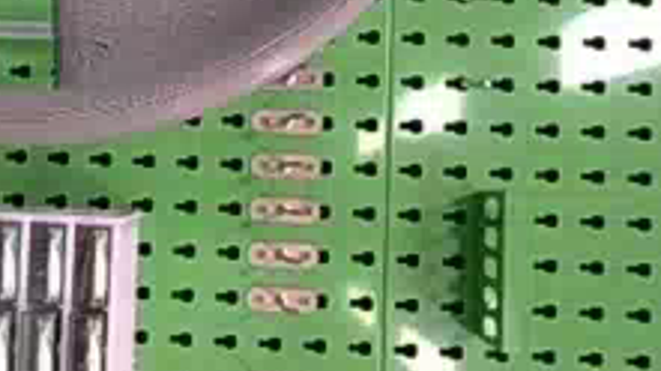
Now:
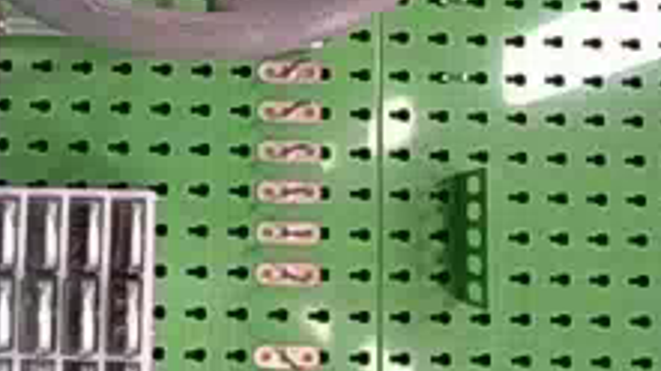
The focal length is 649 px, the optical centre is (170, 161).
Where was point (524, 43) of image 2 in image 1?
[560, 44]
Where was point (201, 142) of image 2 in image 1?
[190, 154]
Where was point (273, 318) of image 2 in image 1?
[264, 348]
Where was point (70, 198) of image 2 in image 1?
[31, 225]
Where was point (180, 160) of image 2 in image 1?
[168, 173]
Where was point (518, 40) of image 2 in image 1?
[553, 41]
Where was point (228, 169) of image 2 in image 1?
[219, 184]
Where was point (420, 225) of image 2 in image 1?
[431, 249]
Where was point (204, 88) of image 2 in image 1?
hidden
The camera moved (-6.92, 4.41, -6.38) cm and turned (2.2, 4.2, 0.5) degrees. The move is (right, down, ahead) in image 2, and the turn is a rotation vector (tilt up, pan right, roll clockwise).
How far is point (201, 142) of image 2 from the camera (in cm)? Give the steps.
In image 1: (190, 154)
Lens distortion: small
Corrected for the turn = (190, 154) rotated by (-2.2, -4.2, -0.5) degrees = (142, 179)
Disparity in x = 142 - 201 = -59 px
Pixels from centre = 142 - 170 = -28 px
Depth = (focal length × move right - pixels from centre × move ahead) / disparity = (649 × (-6.92) - (-28) × (-6.38)) / (-59) = (-4491.08 - 178.64) / (-59) = -4669.72 / (-59) = 79.1 cm
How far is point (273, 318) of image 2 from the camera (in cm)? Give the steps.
In image 1: (264, 348)
Lens distortion: small
Corrected for the turn = (264, 348) rotated by (-2.2, -4.2, -0.5) degrees = (218, 373)
Disparity in x = 218 - 273 = -55 px
Pixels from centre = 218 - 170 = 48 px
Depth = (focal length × move right - pixels from centre × move ahead) / disparity = (649 × (-6.92) - 48 × (-6.38)) / (-55) = (-4491.08 - (-306.24)) / (-55) = -4184.84 / (-55) = 76.1 cm
